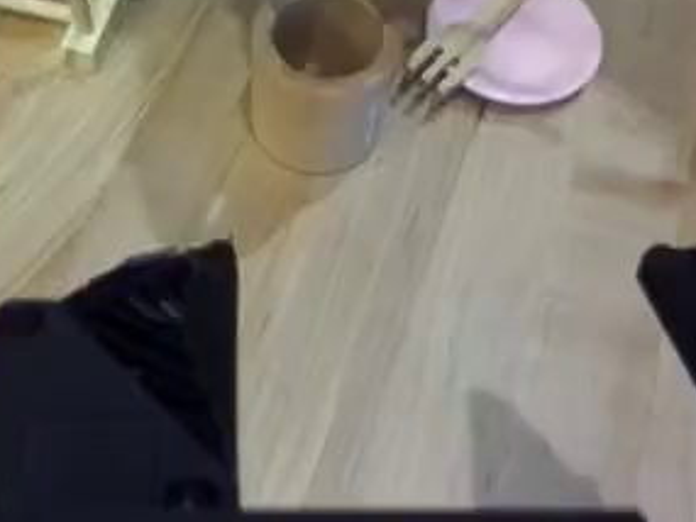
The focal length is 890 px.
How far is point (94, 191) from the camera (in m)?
0.376
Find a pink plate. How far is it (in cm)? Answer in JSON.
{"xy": [548, 45], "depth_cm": 40.8}
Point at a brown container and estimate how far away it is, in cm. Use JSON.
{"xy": [326, 52], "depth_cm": 37.9}
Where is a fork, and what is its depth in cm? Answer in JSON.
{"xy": [445, 59], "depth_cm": 39.7}
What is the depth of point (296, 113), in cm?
34.8
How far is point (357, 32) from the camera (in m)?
0.365
